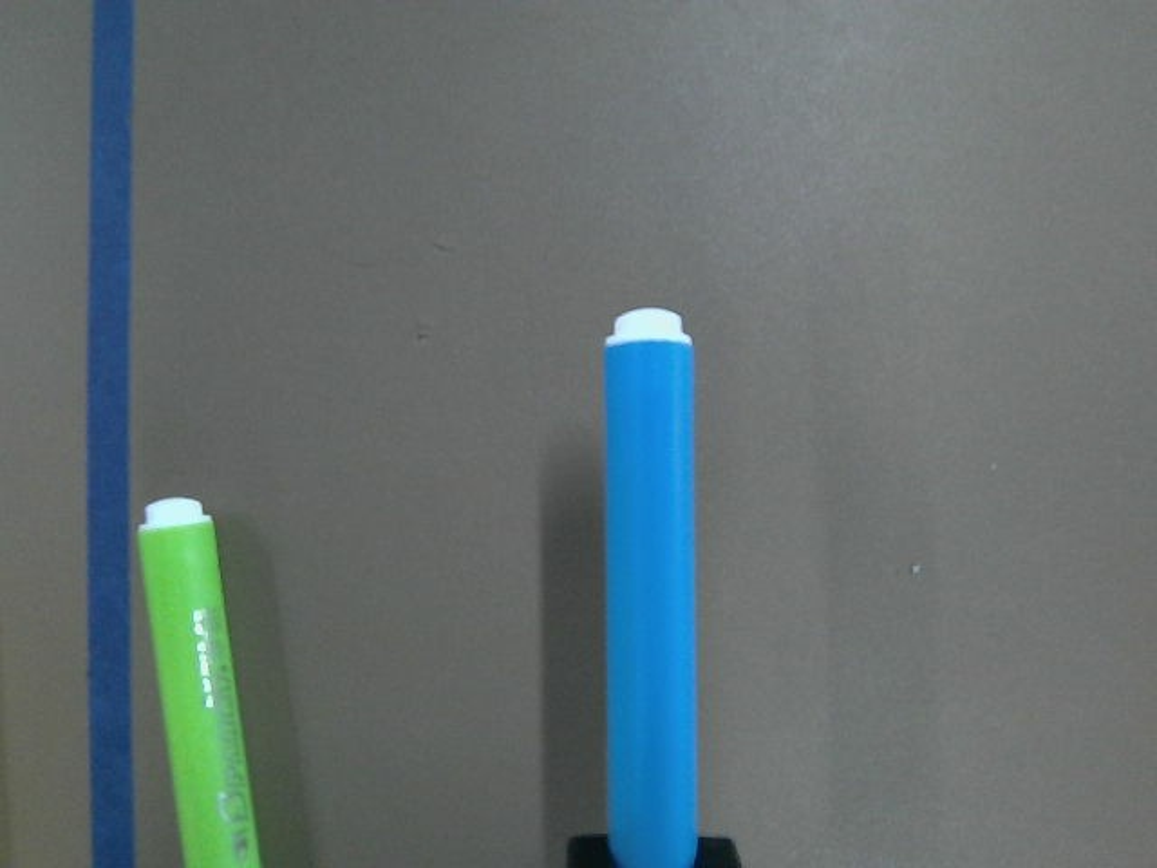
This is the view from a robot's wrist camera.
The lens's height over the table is 19.0 centimetres.
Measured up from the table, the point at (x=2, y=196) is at 0.0 centimetres.
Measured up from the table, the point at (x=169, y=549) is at 1.5 centimetres.
